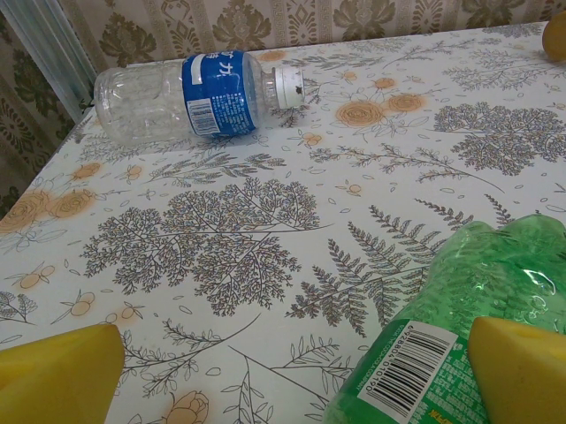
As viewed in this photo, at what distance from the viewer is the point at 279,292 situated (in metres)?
0.187

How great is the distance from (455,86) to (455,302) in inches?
10.10

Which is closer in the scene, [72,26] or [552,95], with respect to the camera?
[552,95]

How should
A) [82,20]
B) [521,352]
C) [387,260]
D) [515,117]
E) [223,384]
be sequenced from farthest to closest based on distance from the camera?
[82,20] → [515,117] → [387,260] → [223,384] → [521,352]

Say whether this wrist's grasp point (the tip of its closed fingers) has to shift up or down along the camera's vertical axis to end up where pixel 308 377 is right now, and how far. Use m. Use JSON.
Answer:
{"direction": "down", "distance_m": 0.041}

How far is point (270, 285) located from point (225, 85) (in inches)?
5.84

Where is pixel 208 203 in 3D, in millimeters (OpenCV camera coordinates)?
(-55, -6, 242)

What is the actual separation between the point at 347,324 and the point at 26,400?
0.135 metres

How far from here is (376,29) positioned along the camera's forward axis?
1.312 feet

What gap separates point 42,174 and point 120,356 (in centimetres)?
26.7

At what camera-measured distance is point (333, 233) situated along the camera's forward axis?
8.27 inches

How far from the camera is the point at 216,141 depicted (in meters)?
0.291

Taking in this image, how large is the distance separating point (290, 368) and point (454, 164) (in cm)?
17.5

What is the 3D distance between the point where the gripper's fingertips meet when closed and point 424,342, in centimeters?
4.2

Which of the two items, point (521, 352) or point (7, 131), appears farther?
point (7, 131)

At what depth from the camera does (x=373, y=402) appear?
0.318ft

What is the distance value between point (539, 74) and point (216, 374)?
1.163 ft

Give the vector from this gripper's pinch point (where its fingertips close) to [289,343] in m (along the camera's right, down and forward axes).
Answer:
(0.000, 0.029, 0.074)

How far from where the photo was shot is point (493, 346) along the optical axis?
0.272 ft

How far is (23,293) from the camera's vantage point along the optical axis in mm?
208

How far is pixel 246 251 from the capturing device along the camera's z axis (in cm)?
20.9

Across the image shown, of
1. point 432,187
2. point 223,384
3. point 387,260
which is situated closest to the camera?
point 223,384

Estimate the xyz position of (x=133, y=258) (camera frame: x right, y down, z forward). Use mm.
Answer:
(-97, 29, 216)

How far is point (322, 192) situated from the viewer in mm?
235

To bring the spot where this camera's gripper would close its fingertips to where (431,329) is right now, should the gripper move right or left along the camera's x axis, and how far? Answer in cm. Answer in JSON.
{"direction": "right", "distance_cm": 4.4}

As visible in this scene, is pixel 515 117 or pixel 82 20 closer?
pixel 515 117

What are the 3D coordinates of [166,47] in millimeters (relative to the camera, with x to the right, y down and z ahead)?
(-146, -203, 419)
